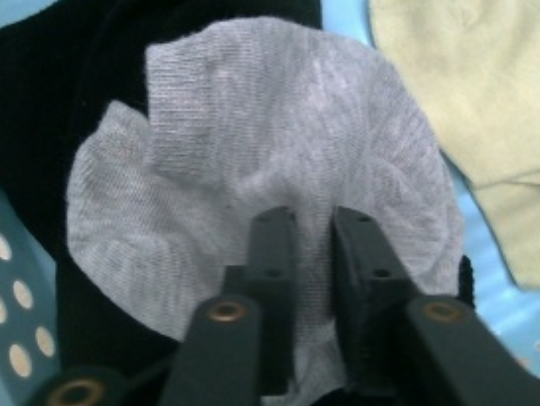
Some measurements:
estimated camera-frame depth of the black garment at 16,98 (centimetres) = 11.4
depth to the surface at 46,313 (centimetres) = 12.6
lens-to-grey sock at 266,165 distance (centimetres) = 10.9
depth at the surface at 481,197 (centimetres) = 16.9
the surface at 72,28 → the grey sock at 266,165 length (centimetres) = 7.2
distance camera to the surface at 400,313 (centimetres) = 7.4
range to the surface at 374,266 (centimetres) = 8.1
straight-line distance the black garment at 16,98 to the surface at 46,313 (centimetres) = 6.2
